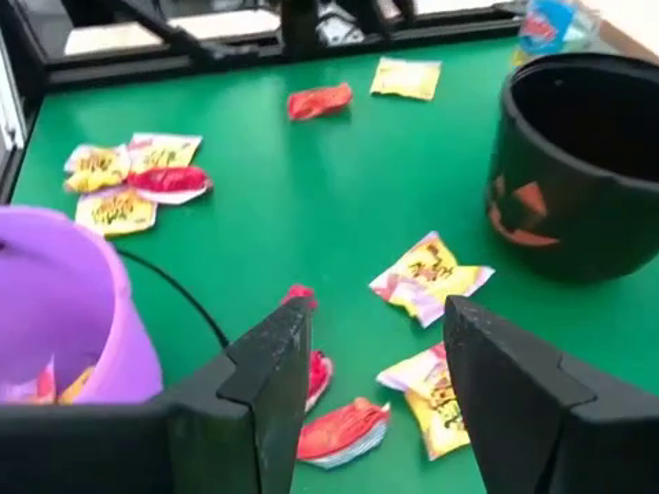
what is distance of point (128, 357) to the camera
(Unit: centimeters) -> approx. 22.8 centimeters
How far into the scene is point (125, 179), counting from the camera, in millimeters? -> approx. 455 millimeters
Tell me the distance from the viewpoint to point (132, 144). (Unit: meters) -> approx. 0.507 meters
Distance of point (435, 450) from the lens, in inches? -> approx. 11.2 inches
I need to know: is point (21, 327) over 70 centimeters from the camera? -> nope
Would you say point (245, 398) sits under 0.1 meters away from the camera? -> yep
